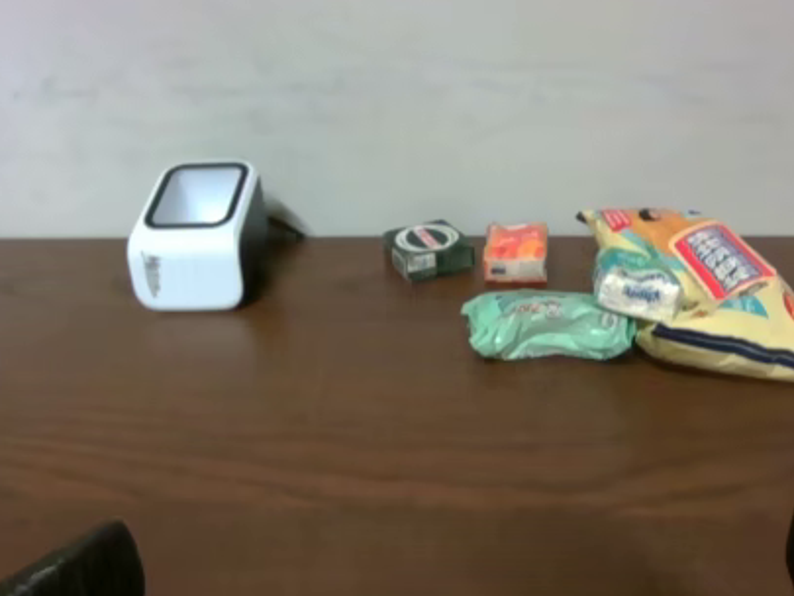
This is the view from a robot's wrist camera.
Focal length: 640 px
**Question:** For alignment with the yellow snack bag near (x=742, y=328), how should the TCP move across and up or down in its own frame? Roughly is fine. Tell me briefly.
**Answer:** Move the gripper 17 centimeters right and 8 centimeters down.

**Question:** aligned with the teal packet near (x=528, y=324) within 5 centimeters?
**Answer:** No.

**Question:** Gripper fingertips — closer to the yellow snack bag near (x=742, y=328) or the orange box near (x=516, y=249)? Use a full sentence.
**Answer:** When the yellow snack bag near (x=742, y=328) and the orange box near (x=516, y=249) are compared by distance to the fingertips, the closer is the yellow snack bag.

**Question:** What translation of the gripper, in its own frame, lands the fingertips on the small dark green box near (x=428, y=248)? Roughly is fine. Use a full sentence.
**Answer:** Move the gripper 2 centimeters left, 8 centimeters down and 43 centimeters forward.

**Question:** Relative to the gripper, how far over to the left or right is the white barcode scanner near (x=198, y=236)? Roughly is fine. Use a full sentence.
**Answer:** The lateral move that lines the hand up with the white barcode scanner near (x=198, y=236) is 19 centimeters left.

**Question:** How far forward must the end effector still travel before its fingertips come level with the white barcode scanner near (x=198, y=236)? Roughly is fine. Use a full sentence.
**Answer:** The gripper's remaining advance to be level with the white barcode scanner near (x=198, y=236) is 39 centimeters.

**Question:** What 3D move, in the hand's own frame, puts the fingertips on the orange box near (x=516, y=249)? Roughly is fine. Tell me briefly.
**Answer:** Move 5 centimeters right, 8 centimeters down and 41 centimeters forward.

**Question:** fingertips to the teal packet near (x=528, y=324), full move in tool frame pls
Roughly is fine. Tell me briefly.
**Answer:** It's 5 centimeters right, 10 centimeters down and 31 centimeters forward.

